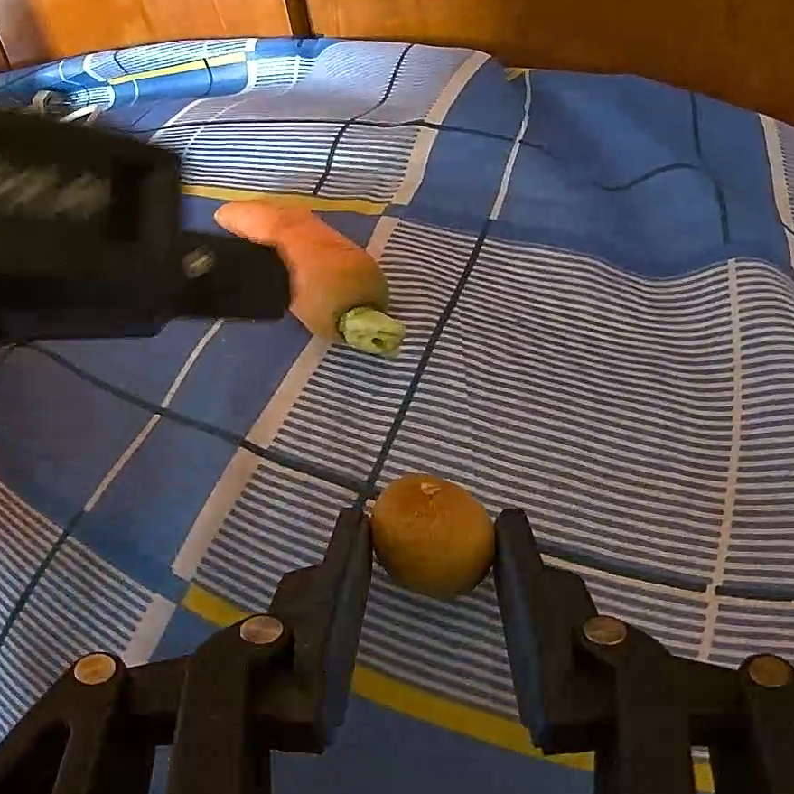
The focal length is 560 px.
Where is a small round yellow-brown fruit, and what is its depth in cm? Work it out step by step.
Pixel: (434, 537)
Opposite edges: (384, 489), (478, 583)
Apparent span = √((478 − 384)² + (583 − 489)²) = 133 px
Actual span ≈ 2.8 cm
Distance from the camera = focal length × actual span / apparent span = 560 × 2.8 / 133 = 11.8 cm
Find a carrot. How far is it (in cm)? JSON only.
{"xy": [335, 275], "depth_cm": 16.0}
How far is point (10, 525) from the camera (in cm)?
13.7
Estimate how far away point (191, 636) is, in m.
0.12
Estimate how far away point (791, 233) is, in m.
0.19
